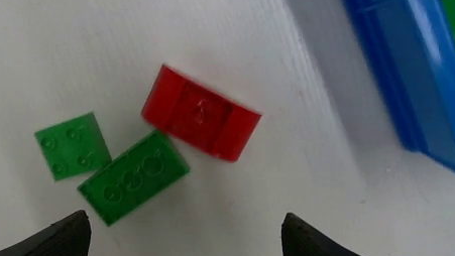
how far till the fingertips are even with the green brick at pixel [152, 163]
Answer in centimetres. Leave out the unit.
7.3
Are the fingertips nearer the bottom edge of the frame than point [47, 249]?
no
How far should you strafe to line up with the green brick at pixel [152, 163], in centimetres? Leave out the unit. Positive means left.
2.3
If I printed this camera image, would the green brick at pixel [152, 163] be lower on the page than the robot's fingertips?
no
